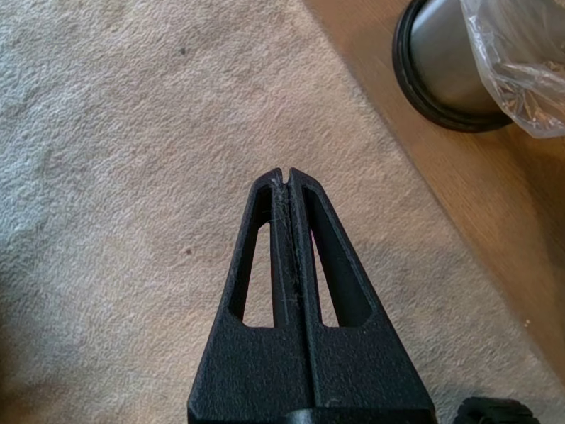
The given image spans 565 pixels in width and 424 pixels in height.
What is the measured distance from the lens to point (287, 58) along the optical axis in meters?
0.672

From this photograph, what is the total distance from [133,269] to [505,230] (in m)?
0.537

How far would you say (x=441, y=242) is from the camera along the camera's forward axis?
683mm

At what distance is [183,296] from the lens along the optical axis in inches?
25.22

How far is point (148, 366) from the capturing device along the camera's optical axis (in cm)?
63.1

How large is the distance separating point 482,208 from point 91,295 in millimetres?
572

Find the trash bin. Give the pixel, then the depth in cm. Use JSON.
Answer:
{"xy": [441, 40], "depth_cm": 59.3}

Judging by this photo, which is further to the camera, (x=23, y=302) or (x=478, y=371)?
(x=478, y=371)

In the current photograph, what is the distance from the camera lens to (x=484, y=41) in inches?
18.04

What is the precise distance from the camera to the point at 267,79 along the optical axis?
0.668 m

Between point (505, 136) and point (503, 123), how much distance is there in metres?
0.023

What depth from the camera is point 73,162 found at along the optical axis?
633 mm

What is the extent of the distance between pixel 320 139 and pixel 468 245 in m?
0.263

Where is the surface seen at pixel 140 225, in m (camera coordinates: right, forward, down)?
(-0.201, 0.639, 0.020)

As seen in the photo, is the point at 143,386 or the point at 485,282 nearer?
the point at 143,386

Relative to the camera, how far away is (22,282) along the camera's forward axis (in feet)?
2.033

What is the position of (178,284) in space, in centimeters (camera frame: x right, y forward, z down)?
(-14.7, 64.0, 10.2)
